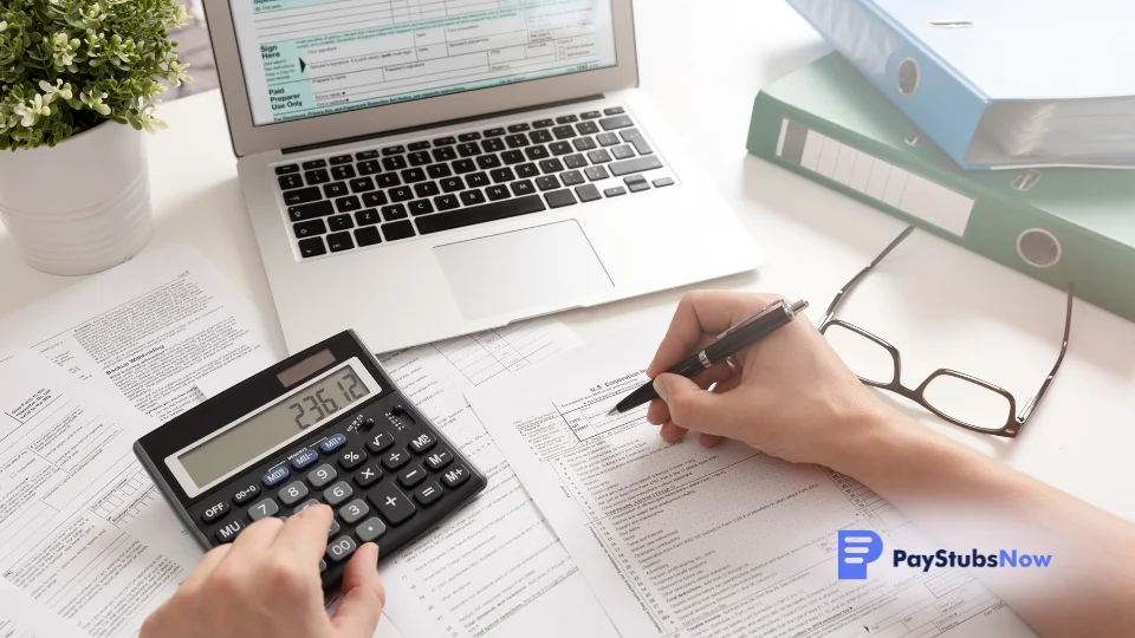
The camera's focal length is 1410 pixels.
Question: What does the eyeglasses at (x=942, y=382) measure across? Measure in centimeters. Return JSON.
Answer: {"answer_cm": 13.6}

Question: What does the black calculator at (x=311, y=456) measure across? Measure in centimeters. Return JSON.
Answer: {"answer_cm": 13.2}

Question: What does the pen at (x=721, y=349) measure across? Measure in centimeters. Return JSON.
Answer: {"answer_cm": 0.9}

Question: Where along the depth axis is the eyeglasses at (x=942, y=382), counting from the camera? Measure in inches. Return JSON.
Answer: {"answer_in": 33.2}

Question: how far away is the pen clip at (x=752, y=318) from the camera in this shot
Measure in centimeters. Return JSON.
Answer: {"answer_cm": 78.8}

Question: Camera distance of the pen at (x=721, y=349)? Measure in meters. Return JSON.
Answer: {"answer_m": 0.785}

